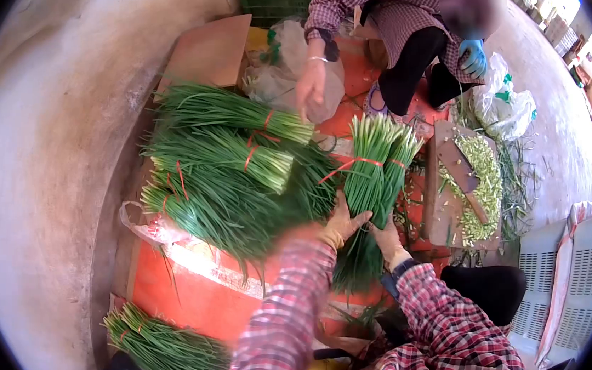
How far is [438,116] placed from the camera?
0.766m

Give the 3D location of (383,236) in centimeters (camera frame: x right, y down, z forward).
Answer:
(21.9, 13.2, 50.8)

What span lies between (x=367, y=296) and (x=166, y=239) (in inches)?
26.21

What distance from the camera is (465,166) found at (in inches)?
21.54

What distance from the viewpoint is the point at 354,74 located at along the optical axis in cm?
83.4

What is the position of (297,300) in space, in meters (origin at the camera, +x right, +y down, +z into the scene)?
(0.003, 0.186, 0.316)

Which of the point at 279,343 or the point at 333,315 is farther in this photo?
the point at 333,315

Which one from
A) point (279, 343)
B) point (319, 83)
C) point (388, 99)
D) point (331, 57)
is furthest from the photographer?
point (388, 99)

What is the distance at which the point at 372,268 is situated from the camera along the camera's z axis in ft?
1.783

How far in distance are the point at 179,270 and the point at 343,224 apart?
0.608 meters

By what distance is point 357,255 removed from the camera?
53.8cm

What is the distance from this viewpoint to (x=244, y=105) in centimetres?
60.2

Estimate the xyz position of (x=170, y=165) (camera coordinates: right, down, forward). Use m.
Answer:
(-0.408, -0.062, 0.621)

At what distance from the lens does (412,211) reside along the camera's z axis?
2.237 ft

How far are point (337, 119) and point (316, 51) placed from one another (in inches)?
14.86

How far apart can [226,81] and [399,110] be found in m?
0.564

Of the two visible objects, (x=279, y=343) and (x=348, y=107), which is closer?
(x=279, y=343)

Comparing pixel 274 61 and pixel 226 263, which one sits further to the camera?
pixel 274 61

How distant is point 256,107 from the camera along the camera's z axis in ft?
2.008

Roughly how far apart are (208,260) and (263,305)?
1.510 ft

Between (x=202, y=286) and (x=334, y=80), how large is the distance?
84.1 centimetres

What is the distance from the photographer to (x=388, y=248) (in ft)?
1.581

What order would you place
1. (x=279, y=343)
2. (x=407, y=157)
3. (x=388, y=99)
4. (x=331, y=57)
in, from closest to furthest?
(x=279, y=343), (x=331, y=57), (x=407, y=157), (x=388, y=99)
